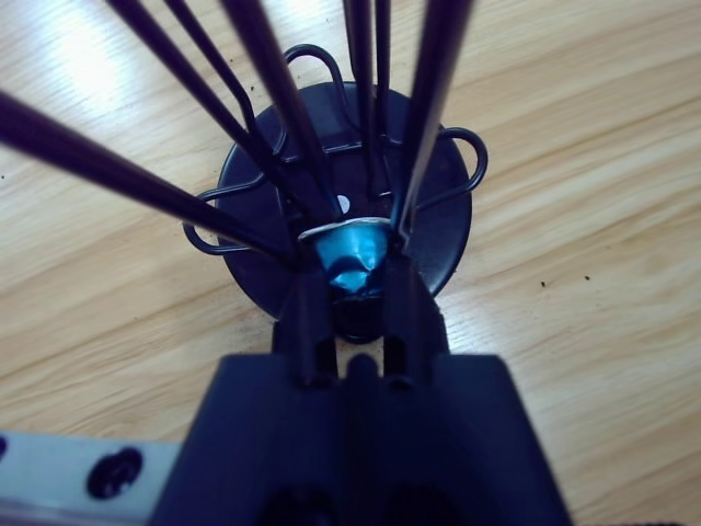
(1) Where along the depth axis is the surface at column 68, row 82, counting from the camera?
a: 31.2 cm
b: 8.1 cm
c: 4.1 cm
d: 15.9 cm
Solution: d
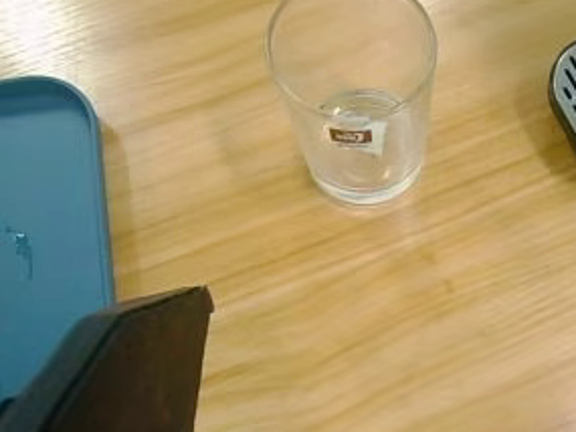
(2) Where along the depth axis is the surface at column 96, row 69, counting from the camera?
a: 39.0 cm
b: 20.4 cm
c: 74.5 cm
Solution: a
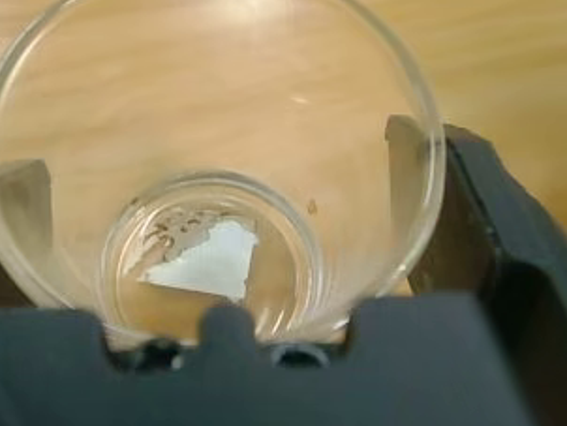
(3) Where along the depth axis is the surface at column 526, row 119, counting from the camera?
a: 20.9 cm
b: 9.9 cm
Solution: a
